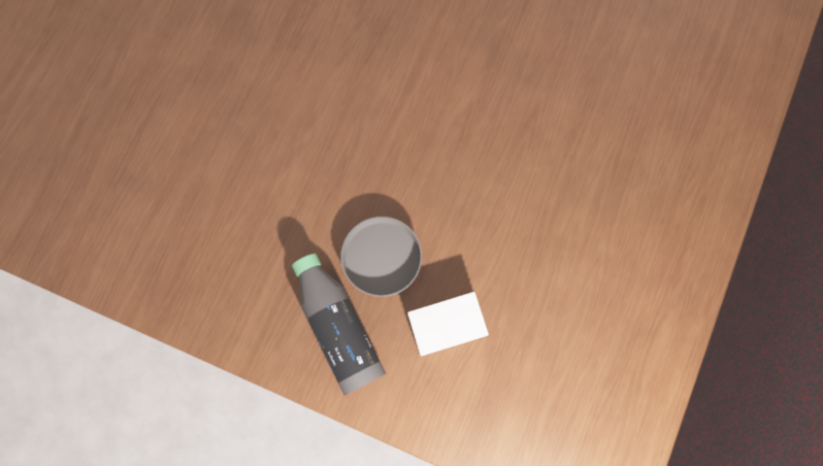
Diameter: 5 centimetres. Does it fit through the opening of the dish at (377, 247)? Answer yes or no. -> Yes.
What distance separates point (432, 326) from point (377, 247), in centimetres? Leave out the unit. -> 12
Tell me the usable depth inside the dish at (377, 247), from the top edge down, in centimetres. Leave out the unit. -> 2
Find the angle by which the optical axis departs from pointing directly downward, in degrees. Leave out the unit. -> 11
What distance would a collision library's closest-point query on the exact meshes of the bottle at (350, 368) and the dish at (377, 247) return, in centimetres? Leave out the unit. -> 1
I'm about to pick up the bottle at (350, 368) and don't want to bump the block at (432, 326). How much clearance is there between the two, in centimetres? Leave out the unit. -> 4
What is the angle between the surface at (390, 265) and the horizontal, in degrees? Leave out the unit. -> 0
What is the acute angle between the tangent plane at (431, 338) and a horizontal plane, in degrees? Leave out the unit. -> 0
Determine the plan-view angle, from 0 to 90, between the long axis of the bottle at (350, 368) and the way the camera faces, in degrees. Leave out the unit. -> 29
